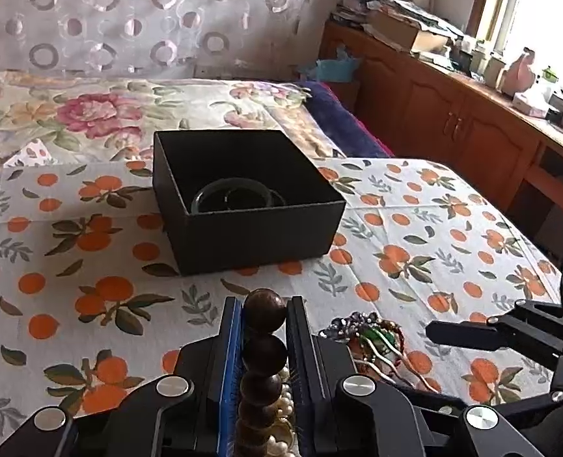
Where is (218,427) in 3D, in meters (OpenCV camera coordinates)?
(-0.012, 0.040, 0.072)

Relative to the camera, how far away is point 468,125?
1.455 m

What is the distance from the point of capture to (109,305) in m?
0.251

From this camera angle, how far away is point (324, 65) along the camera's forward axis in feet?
6.172

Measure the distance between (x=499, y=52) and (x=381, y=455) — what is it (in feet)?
7.187

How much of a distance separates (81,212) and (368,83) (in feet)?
6.247

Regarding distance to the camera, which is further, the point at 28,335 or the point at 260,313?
the point at 28,335

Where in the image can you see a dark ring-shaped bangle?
(239, 200)

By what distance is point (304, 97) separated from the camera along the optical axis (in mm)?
1471

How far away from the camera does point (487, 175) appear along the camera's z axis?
1.406m

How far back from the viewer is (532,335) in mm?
212

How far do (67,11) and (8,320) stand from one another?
1994 millimetres

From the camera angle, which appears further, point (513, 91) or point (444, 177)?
point (513, 91)

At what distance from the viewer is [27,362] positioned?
19.8cm

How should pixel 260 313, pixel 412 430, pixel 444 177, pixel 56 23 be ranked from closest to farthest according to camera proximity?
pixel 412 430 < pixel 260 313 < pixel 444 177 < pixel 56 23

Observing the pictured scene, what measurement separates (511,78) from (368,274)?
5.232 feet

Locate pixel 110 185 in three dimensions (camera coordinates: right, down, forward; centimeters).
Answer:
(-16.3, -4.0, 35.6)

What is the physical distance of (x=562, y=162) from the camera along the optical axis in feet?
3.794
